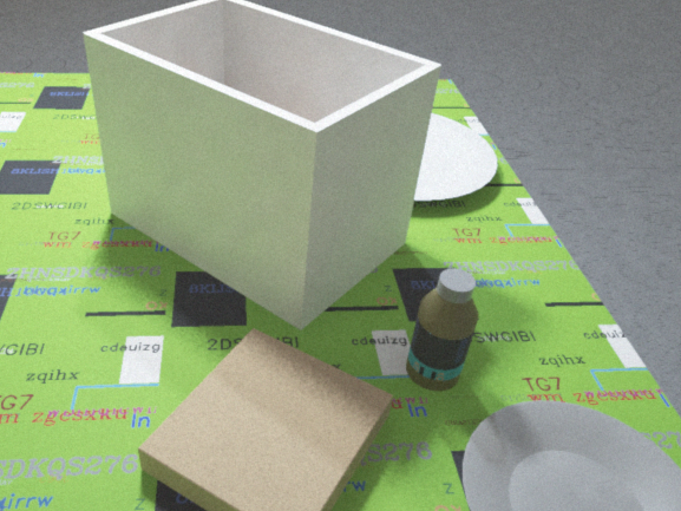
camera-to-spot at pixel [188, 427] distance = 499 mm.
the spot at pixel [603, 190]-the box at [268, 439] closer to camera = The box at [268, 439].
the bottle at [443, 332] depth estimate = 550 mm.
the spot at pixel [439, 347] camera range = 561 mm.
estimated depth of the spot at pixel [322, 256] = 608 mm.
